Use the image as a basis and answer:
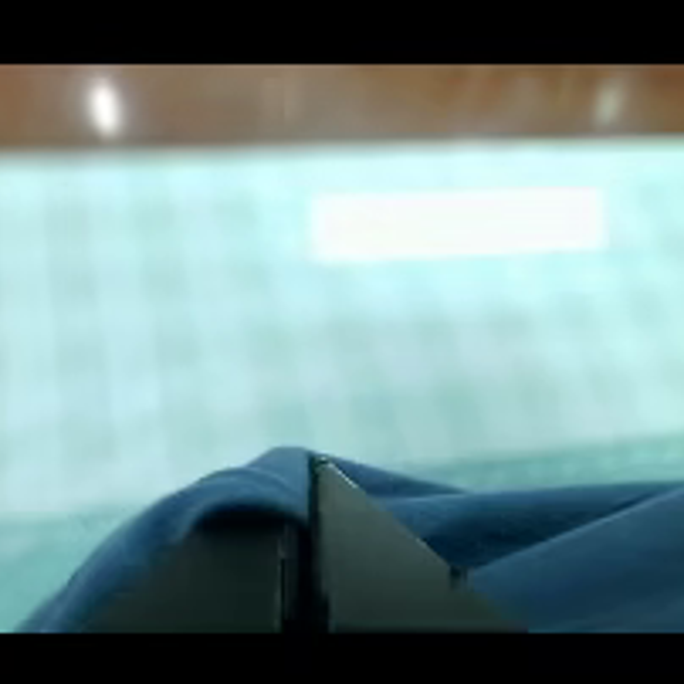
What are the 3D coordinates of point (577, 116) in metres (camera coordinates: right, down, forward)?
(0.258, -0.248, 0.909)

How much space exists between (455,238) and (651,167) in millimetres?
262

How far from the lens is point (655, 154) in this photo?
90.5 cm

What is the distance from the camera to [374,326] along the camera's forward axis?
72.7 centimetres

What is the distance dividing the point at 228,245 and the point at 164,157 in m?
0.111

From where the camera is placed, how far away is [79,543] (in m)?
0.566

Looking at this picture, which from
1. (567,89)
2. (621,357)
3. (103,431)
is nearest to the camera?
(103,431)

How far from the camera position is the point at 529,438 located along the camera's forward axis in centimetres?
69.7

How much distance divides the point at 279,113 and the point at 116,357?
31.9cm

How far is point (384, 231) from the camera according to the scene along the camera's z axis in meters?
0.778

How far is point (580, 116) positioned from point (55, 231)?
57.3cm

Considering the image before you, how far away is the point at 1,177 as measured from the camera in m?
0.714

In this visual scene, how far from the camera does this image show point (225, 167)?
775 mm

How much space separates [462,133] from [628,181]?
0.184 meters

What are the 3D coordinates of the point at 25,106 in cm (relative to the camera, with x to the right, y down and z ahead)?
(-29.9, -22.2, 76.3)

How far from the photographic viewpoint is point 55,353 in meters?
0.645

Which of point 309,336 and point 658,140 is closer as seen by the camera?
point 309,336

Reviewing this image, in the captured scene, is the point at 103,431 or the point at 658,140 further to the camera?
the point at 658,140

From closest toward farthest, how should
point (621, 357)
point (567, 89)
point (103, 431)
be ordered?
point (103, 431) → point (621, 357) → point (567, 89)

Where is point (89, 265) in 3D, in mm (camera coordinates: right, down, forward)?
(-217, -66, 696)

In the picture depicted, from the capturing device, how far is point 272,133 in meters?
0.809

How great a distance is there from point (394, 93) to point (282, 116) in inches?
5.16

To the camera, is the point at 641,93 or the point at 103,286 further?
the point at 641,93
